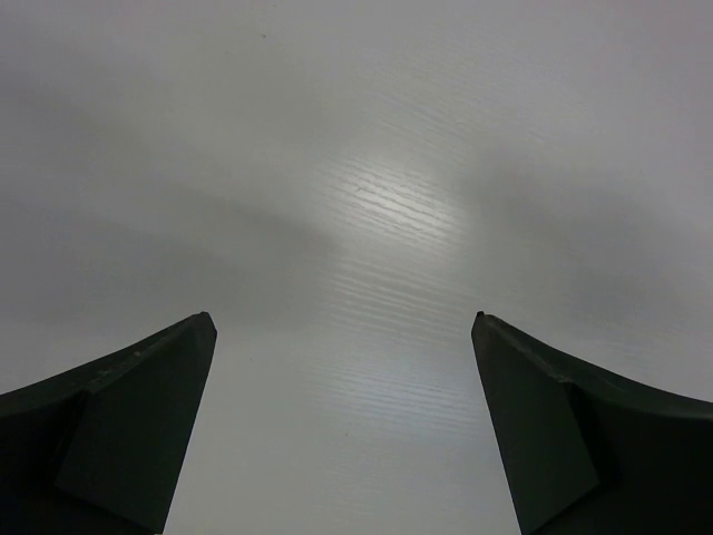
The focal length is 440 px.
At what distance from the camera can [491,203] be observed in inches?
10.96

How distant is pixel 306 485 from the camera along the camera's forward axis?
29.4cm

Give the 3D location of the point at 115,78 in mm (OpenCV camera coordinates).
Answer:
(-123, -95, 216)

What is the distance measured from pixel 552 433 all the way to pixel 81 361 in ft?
0.819

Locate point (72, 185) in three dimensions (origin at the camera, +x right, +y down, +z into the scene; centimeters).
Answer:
(-14.8, -4.2, 22.2)

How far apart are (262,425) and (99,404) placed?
207mm

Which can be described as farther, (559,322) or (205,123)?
(559,322)

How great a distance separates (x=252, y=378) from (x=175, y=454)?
15.2 centimetres

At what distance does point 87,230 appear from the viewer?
22.9cm

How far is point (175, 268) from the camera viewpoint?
24.3 cm

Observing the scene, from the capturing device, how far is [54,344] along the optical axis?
237 mm

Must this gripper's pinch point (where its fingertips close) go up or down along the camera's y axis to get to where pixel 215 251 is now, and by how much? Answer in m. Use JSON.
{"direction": "up", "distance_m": 0.028}

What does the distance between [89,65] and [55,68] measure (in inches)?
0.61

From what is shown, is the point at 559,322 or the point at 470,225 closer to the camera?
the point at 470,225

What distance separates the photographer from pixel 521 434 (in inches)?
4.19

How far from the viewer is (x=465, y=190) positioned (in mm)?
272

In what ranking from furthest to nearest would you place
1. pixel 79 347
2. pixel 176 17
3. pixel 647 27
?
pixel 647 27 > pixel 79 347 > pixel 176 17

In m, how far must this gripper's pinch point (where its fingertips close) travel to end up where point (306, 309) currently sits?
0.120

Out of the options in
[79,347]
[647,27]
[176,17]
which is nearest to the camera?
[176,17]

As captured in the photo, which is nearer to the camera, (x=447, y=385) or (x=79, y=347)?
(x=79, y=347)

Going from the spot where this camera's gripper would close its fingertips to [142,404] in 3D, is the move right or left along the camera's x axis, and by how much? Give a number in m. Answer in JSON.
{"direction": "left", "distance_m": 0.044}

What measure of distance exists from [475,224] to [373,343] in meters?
0.100

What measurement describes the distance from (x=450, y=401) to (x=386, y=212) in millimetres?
142

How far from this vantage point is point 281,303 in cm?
26.1

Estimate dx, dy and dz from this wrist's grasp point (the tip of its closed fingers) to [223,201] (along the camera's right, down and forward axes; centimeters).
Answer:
(-6.9, -5.5, 9.2)

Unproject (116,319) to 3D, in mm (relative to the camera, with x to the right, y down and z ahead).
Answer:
(-136, 29, 242)

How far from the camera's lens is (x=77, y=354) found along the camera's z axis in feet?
0.792
